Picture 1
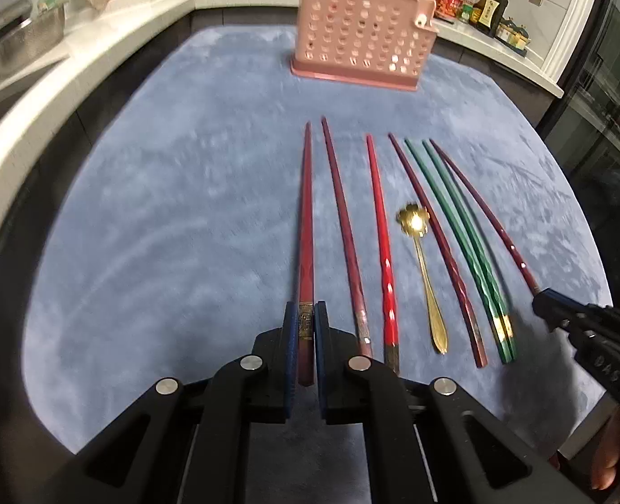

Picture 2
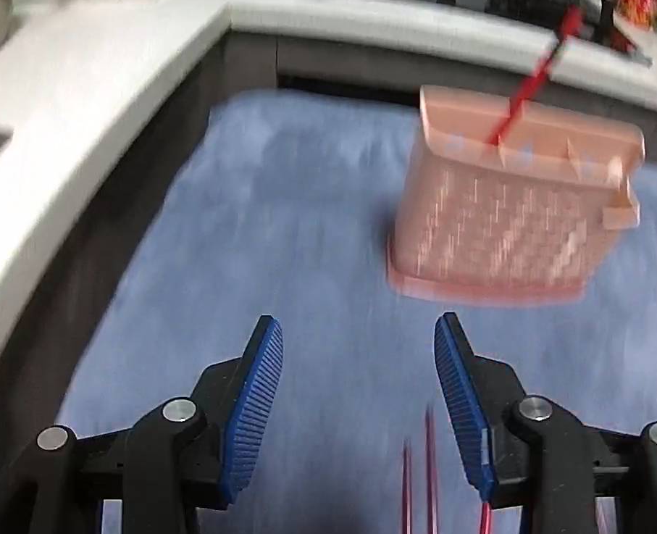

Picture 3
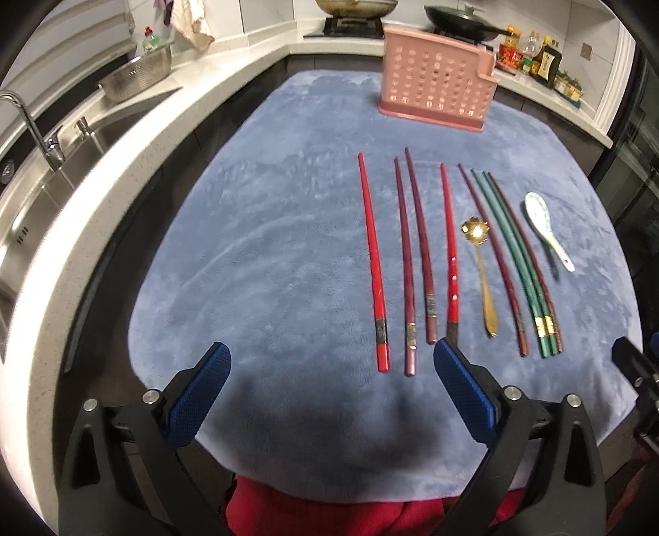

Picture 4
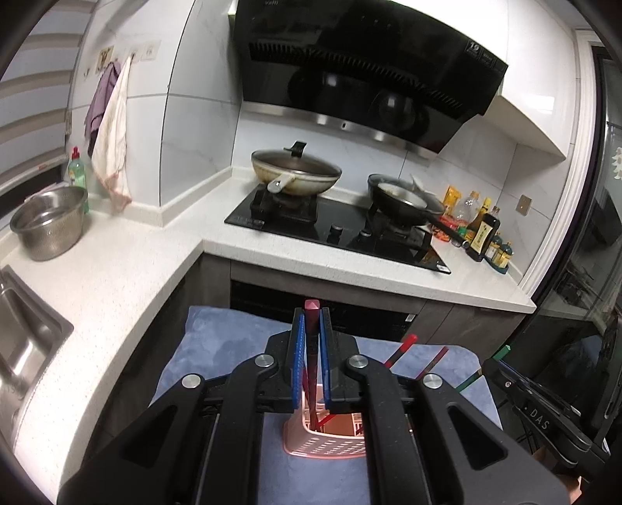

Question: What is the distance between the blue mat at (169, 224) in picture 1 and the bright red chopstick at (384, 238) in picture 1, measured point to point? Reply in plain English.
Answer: Measured point to point, the blue mat at (169, 224) in picture 1 and the bright red chopstick at (384, 238) in picture 1 are 163 mm apart.

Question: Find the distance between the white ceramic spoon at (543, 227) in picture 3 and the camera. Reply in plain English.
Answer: The white ceramic spoon at (543, 227) in picture 3 is at a depth of 219 mm.

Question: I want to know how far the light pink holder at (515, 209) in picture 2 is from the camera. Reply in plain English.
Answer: The light pink holder at (515, 209) in picture 2 is at a depth of 275 mm.

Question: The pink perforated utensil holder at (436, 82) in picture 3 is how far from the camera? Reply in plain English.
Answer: The photo places the pink perforated utensil holder at (436, 82) in picture 3 at a depth of 275 mm.

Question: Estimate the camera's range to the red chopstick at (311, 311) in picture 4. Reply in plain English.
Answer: The camera sees the red chopstick at (311, 311) in picture 4 at a depth of 119 mm.

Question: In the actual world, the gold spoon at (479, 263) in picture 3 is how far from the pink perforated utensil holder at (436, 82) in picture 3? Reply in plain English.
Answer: The vector from the gold spoon at (479, 263) in picture 3 to the pink perforated utensil holder at (436, 82) in picture 3 has a length of 275 mm.

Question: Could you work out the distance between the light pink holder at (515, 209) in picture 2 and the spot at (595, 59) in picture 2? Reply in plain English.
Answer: The distance of the light pink holder at (515, 209) in picture 2 from the spot at (595, 59) in picture 2 is about 543 mm.

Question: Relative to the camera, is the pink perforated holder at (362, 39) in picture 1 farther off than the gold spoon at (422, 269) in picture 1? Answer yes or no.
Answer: yes

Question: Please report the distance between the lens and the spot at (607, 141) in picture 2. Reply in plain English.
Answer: Along the camera's viewing axis, the spot at (607, 141) in picture 2 is 288 mm out.

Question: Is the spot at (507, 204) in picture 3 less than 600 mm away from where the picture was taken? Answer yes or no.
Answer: yes

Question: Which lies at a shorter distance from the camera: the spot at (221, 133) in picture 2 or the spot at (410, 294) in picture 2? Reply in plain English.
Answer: Out of the spot at (221, 133) in picture 2 and the spot at (410, 294) in picture 2, closest to the camera is the spot at (410, 294) in picture 2.

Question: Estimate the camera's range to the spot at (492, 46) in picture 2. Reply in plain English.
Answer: The camera depth at the spot at (492, 46) in picture 2 is 583 mm.

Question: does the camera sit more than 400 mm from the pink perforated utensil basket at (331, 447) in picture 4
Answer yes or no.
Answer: no

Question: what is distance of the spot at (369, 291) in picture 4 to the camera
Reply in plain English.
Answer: The spot at (369, 291) in picture 4 has a depth from the camera of 649 mm.

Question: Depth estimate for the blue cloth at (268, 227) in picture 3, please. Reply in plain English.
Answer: Relative to the camera, the blue cloth at (268, 227) in picture 3 sits at a depth of 233 mm.

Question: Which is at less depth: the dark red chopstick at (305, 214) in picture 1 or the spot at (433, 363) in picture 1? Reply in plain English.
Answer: Checking the dark red chopstick at (305, 214) in picture 1 against the spot at (433, 363) in picture 1, the one with less depth is the spot at (433, 363) in picture 1.

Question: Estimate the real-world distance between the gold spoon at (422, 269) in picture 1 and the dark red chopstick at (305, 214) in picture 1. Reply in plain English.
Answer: Measured in 3D, the distance from the gold spoon at (422, 269) in picture 1 to the dark red chopstick at (305, 214) in picture 1 is 98 mm.

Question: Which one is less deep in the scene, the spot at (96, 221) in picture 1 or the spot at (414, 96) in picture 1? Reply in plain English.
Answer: When the spot at (96, 221) in picture 1 and the spot at (414, 96) in picture 1 are compared by distance to the camera, the closer is the spot at (96, 221) in picture 1.

